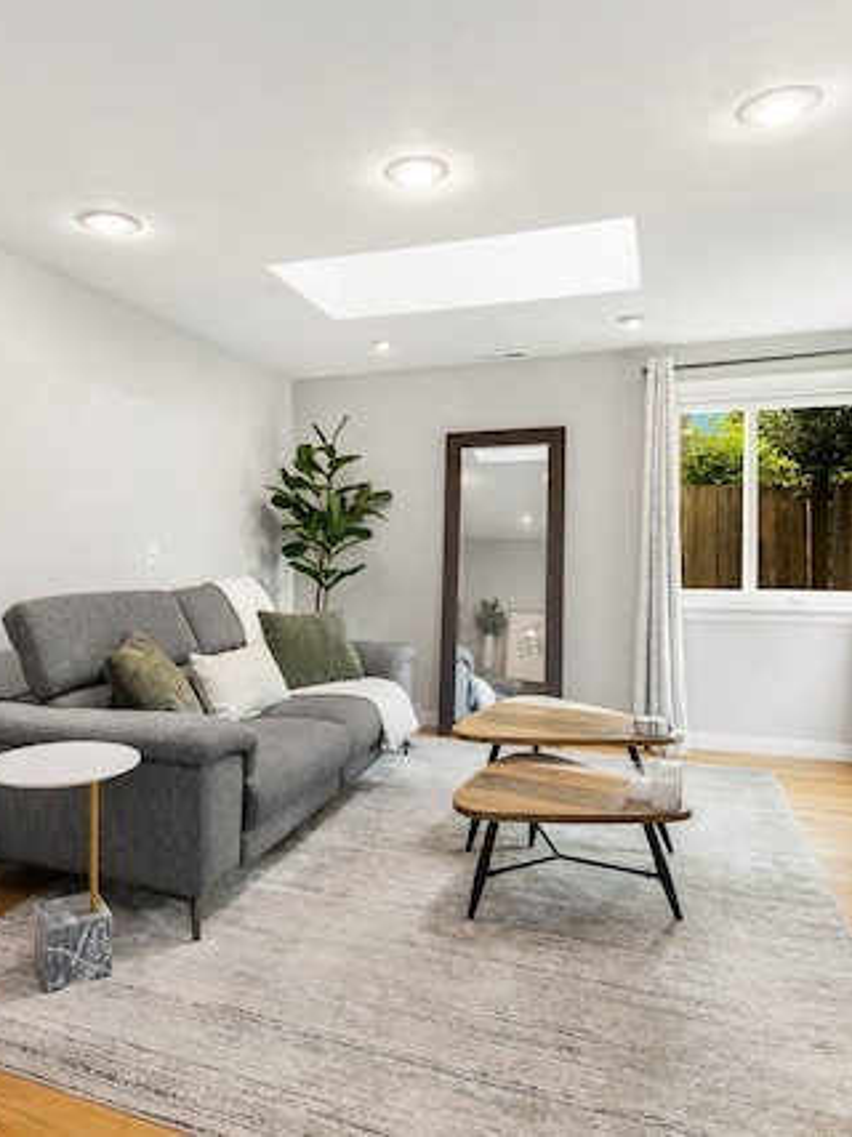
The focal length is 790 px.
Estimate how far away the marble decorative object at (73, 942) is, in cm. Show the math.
Endpoints: (73, 893), (73, 985)
Real size ≈ 24.0 cm
Size in the image = 985 − 893 = 92 px
Distance = focal length × real size / size in the image = 790 × 24.0 / 92 = 206.1 cm
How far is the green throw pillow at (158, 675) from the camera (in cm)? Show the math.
Endpoints: (107, 655), (202, 712)
Real size ≈ 39.9 cm
Size in the image = √((202 − 107)² + (712 − 655)²) = 111 px
Distance = focal length × real size / size in the image = 790 × 39.9 / 111 = 284.0 cm
